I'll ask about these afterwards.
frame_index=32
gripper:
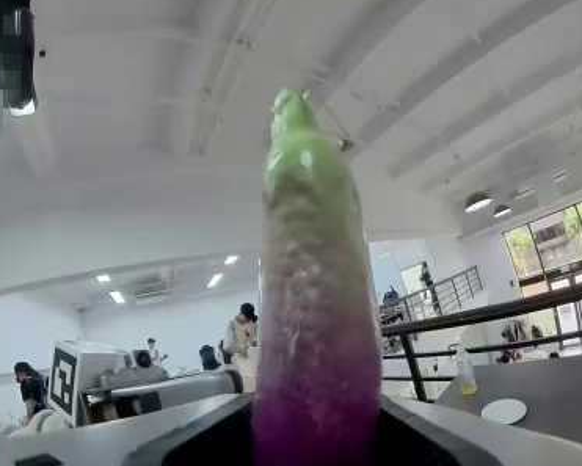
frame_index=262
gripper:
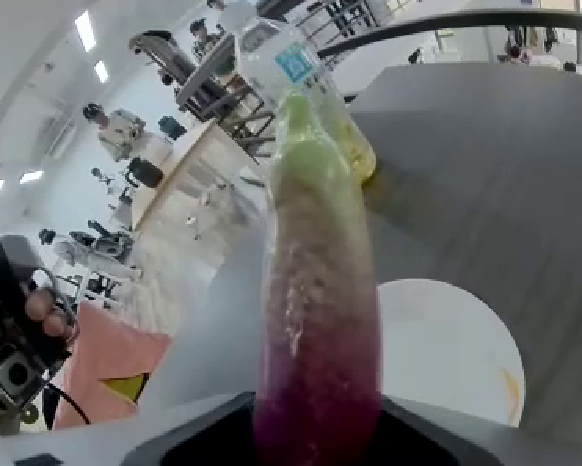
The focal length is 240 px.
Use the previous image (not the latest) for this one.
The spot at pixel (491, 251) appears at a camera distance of 19 feet.
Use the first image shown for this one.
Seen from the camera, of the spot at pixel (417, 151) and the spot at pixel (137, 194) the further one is the spot at pixel (417, 151).
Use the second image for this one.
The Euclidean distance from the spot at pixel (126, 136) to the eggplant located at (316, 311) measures 8 feet.
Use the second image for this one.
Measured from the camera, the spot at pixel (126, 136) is 6 feet away.
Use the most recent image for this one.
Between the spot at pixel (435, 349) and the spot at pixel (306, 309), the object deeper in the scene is the spot at pixel (435, 349).
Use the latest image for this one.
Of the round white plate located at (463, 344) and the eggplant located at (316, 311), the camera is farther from the round white plate.
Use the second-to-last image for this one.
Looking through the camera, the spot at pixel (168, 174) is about 9 feet away.
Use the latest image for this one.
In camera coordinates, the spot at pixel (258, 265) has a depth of 1 foot.
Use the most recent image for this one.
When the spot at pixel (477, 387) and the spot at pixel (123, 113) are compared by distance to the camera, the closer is the spot at pixel (477, 387).
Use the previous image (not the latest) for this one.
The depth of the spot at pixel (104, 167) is 8 feet.
